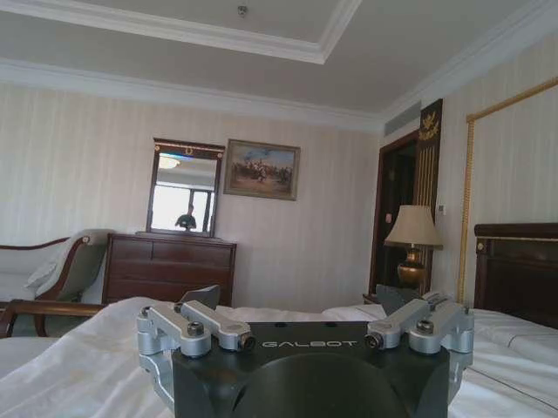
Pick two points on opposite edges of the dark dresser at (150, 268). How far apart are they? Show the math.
Actual span ≈ 110.3 cm
Edges: (105, 268), (234, 269)
Apparent span = √((234 − 105)² + (269 − 268)²) = 129 px
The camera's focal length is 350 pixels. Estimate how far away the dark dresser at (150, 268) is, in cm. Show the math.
Distance from the camera = focal length × actual span / apparent span = 350 × 110.3 / 129 = 299.3 cm
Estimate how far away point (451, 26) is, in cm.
223.0
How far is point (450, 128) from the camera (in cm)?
261.3
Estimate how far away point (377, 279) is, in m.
3.615
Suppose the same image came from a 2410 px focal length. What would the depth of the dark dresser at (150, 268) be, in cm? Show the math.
Distance from the camera = focal length × actual span / apparent span = 2410 × 110.3 / 129 = 2060.6 cm
